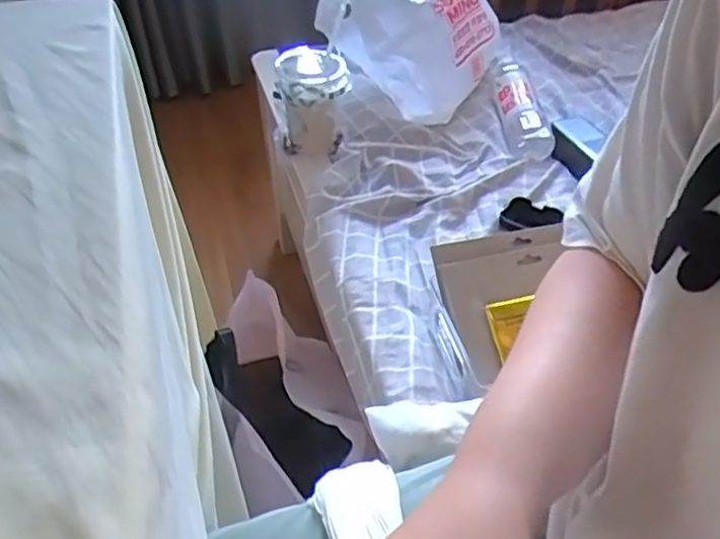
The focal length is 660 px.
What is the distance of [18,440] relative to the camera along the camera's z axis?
0.745ft

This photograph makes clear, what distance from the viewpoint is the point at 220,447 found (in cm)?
72.6

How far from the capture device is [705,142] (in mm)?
242

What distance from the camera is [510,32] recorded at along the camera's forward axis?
4.155 feet

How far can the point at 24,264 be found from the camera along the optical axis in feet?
0.955

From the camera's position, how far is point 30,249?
0.297m

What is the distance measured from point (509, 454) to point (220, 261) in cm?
114.8

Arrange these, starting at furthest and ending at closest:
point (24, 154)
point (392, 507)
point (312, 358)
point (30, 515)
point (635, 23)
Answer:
point (635, 23) → point (312, 358) → point (392, 507) → point (24, 154) → point (30, 515)

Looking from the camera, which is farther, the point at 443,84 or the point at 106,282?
the point at 443,84

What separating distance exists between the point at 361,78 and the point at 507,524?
0.953m

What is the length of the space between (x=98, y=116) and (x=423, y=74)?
688 mm

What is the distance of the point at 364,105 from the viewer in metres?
1.038

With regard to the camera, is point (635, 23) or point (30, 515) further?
point (635, 23)

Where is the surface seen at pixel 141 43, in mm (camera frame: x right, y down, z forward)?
(-552, -572, 1654)

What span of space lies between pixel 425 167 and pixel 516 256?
26.9 centimetres

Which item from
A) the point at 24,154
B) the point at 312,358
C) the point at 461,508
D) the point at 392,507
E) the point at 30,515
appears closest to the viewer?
the point at 30,515

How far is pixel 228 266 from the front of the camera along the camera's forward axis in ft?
4.539

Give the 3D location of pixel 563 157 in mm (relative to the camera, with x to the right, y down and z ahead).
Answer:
(294, -162, 946)

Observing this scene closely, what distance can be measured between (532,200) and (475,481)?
642mm

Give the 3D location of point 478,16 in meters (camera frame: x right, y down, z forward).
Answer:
(0.187, -0.400, 1.036)

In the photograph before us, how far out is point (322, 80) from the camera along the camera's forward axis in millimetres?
858

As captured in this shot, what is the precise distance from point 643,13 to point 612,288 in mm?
1147
